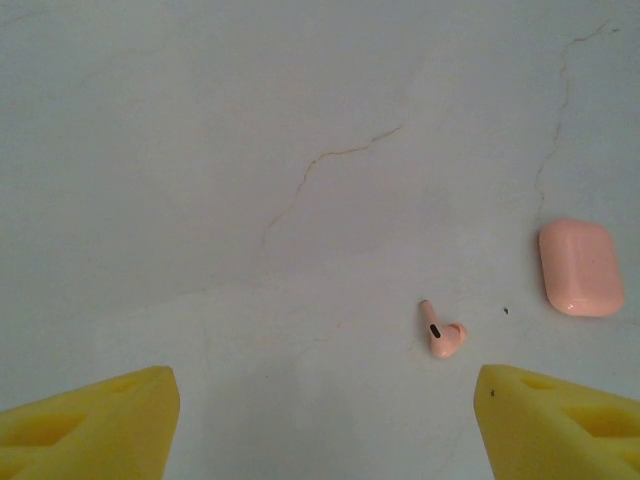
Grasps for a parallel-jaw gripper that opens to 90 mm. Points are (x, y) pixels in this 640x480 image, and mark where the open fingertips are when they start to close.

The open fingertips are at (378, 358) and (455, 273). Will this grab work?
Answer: No

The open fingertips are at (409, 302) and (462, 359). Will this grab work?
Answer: Yes

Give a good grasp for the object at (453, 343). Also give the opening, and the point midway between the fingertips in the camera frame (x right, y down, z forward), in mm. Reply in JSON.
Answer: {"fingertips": [[425, 367], [457, 311]], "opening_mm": 39, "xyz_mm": [69, 56, 222]}

